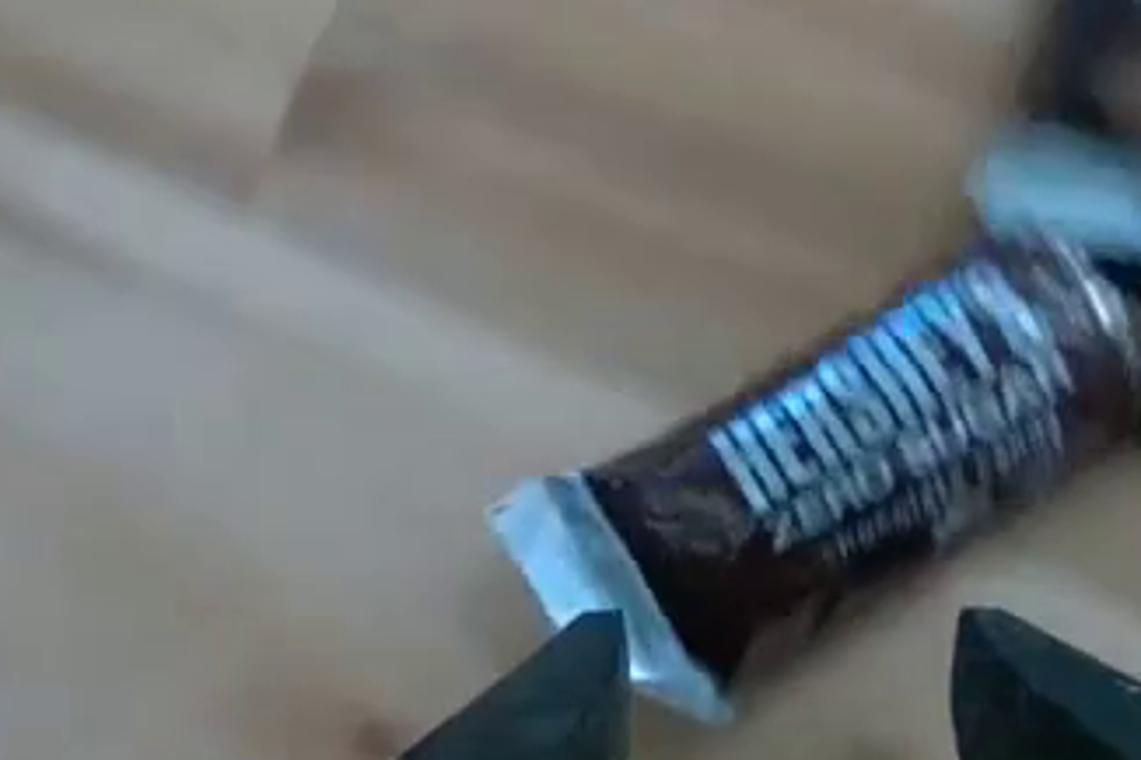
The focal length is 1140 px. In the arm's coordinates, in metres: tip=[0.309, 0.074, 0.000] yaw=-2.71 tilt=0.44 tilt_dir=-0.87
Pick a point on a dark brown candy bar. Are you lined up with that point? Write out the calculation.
Dark brown candy bar: at (908, 464)
Spot straight below the gripper: (816, 652)
Gap right in the image ≈ 0.010 m
Gap up in the image ≈ 0.019 m
Image right, in the arm's axes = (cos(yaw), sin(yaw)) = (cos(-2.71), sin(-2.71)) = (-0.908, -0.418)
Image up, in the arm's axes = (-sin(yaw), cos(yaw)) = (0.418, -0.908)
Move = gap right × image right + gap up × image up = 0.010 × (-0.908, -0.418) + 0.019 × (0.418, -0.908) = (-0.001, -0.021) m
New position = tip + move = (0.309, 0.074) + (-0.001, -0.021) = (0.308, 0.053) m
Distance to move = √((-0.001)² + (-0.021)²) = 0.021 m
Lined up (within 0.02 m)? 0.021 ≥ 0.02, so no
